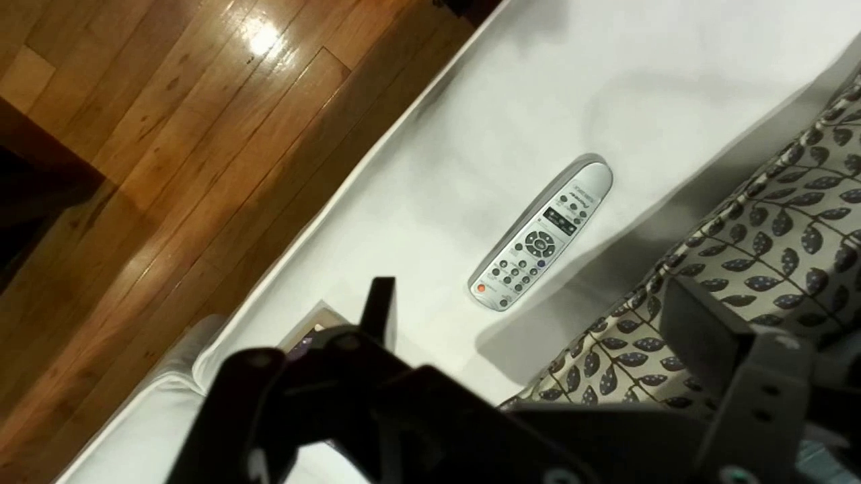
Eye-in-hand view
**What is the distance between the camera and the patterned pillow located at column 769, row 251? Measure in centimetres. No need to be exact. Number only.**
36

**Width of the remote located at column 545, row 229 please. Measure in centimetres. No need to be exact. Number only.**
5

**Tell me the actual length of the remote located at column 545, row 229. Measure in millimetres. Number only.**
170

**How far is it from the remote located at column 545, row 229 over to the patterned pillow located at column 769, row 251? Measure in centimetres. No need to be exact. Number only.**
17

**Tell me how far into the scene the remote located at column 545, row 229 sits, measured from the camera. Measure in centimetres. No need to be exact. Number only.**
44

